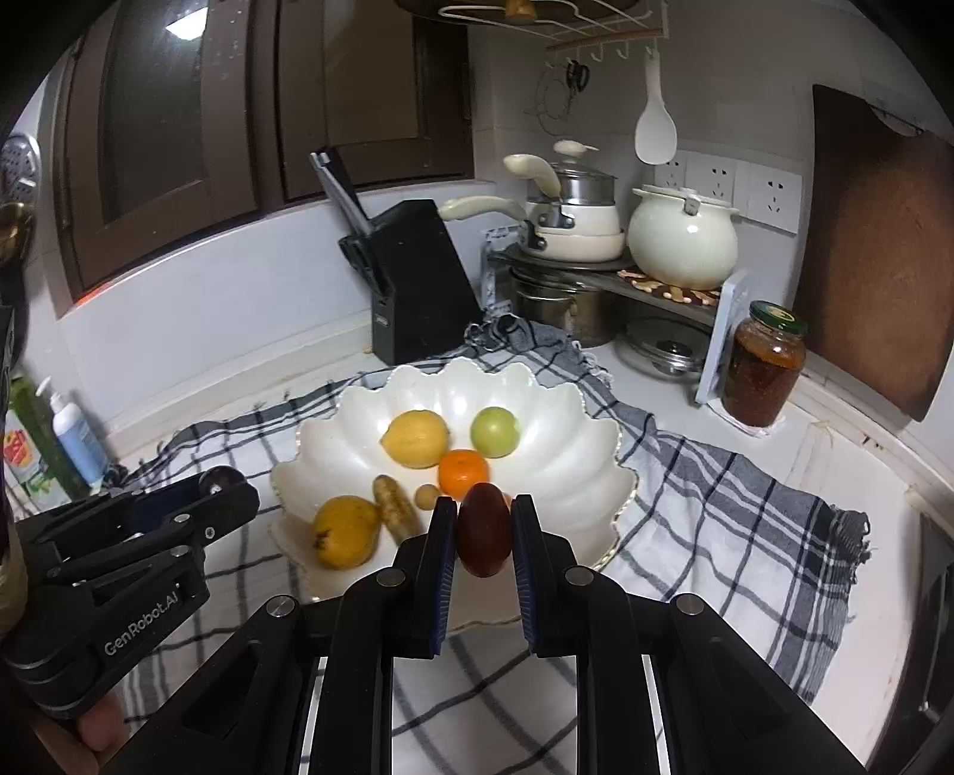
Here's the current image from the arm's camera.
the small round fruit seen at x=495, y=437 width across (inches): 2
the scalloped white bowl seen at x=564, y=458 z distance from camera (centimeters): 33
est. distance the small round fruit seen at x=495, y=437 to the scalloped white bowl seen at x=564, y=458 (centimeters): 7
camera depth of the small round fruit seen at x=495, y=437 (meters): 0.34
